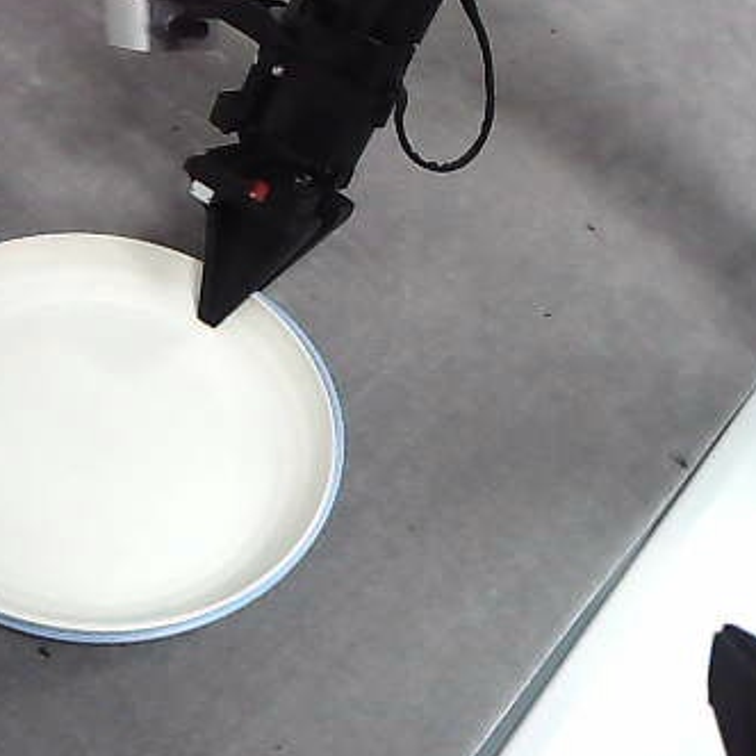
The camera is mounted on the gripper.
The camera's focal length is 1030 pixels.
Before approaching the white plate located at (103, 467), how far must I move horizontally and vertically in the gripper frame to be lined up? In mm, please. left 102 mm, down 112 mm
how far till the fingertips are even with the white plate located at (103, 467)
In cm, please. approx. 31.4 cm
